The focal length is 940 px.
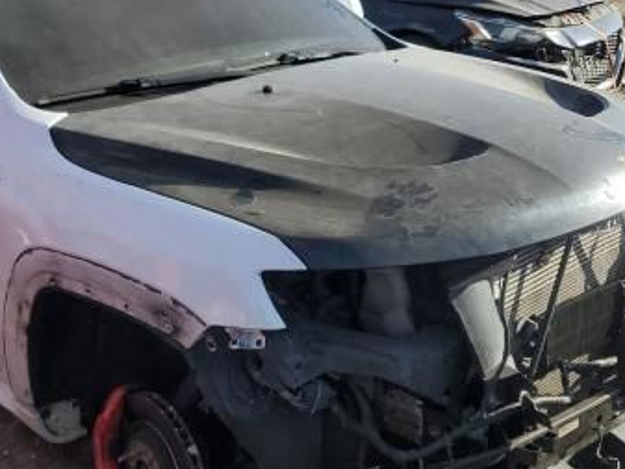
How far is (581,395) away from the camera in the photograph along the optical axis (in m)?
2.73

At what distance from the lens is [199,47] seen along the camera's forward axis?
338 centimetres

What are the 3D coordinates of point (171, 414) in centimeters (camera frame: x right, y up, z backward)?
(-41, -53, -273)

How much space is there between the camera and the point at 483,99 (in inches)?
122

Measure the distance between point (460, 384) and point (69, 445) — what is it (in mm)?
1726

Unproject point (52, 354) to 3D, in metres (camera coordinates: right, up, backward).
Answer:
(-0.83, -0.39, -2.94)

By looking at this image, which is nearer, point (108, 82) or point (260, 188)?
point (260, 188)

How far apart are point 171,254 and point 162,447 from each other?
2.47ft

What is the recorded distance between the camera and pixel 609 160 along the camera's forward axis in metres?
2.71

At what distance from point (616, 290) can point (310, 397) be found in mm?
1031

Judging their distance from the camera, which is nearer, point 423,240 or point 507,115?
point 423,240

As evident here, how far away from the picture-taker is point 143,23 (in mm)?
3331

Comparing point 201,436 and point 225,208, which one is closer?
point 225,208

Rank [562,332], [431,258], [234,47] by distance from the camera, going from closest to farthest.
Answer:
[431,258], [562,332], [234,47]

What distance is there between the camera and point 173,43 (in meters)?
3.33

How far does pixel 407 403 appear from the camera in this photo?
7.98ft

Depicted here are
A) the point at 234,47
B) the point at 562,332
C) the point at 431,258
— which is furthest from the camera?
the point at 234,47

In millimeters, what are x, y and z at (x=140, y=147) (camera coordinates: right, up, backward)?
(-481, 244, -2595)

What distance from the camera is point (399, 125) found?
282 cm

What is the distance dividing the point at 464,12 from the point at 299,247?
5893 mm

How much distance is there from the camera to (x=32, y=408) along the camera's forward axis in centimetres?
301

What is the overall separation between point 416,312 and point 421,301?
3cm

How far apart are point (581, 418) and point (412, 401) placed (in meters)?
0.51
